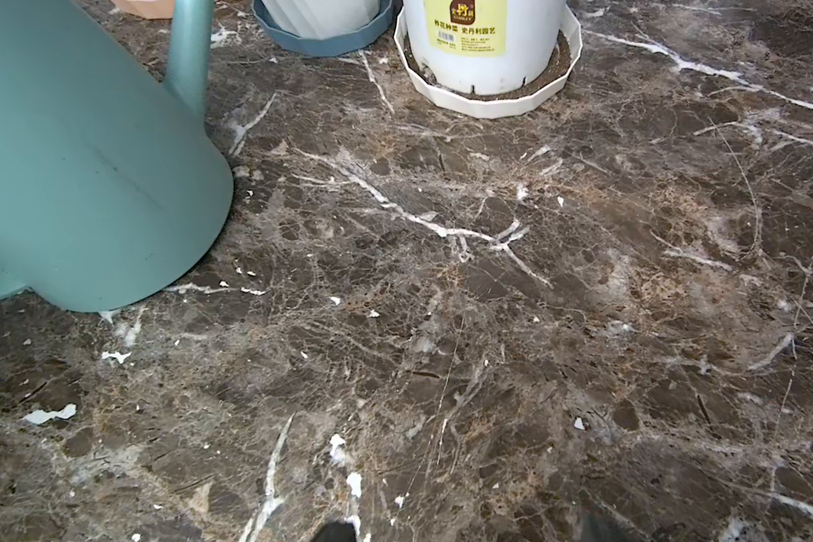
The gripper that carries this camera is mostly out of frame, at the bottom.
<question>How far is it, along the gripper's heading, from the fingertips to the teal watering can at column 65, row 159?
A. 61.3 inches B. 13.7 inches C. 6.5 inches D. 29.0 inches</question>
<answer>C</answer>
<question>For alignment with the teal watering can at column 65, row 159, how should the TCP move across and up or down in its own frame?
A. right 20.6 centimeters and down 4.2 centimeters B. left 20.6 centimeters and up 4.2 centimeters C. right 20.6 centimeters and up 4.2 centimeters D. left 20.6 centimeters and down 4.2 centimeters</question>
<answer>B</answer>
